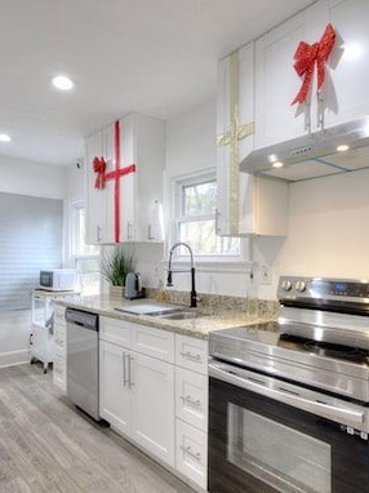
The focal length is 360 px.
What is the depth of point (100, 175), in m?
3.471
